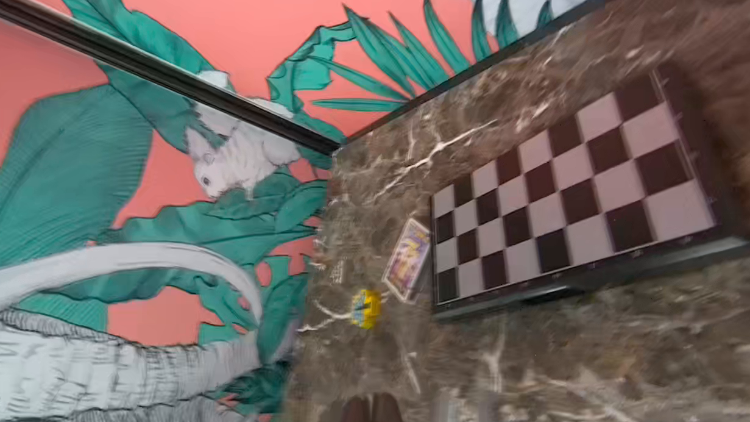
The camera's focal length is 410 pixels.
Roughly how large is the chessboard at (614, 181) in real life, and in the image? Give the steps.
Real size: about 26.7 cm
Edge pixels: (433, 226), (713, 157)
Apparent size = sqrt((713 - 433)^2 + (226 - 157)^2) = 288 px
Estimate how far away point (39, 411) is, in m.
0.594
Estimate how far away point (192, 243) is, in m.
0.754
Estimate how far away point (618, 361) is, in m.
0.311
